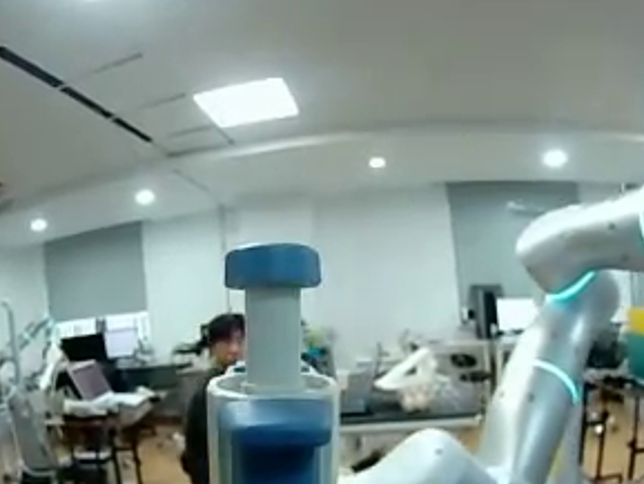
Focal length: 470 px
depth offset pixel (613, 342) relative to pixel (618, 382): 1.77 meters
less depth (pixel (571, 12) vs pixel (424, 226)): pixel (571, 12)
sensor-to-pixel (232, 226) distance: 5.44 meters
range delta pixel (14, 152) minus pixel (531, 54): 0.40 meters
